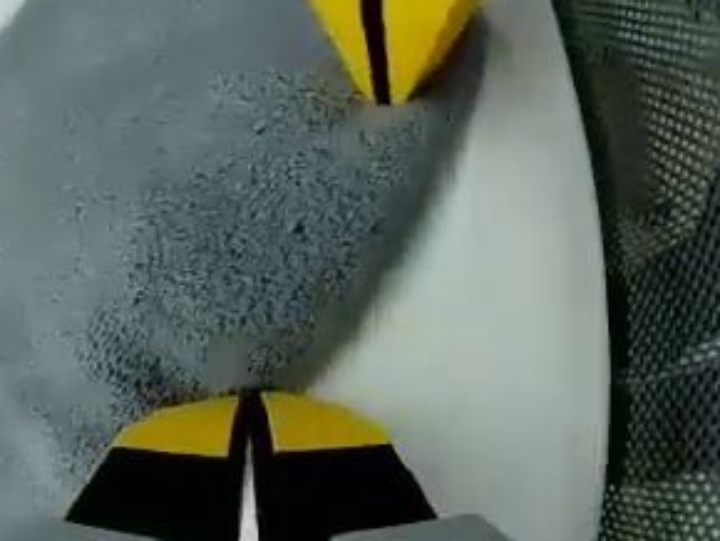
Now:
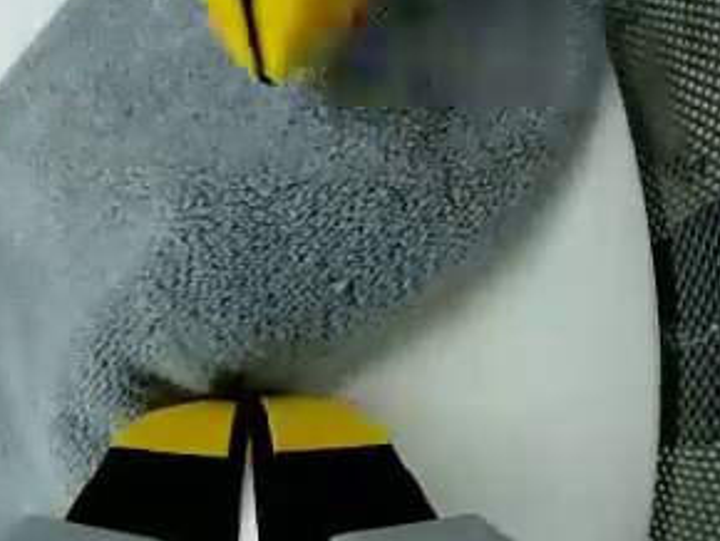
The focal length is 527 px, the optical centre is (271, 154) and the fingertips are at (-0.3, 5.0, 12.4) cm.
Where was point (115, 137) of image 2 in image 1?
[91, 135]
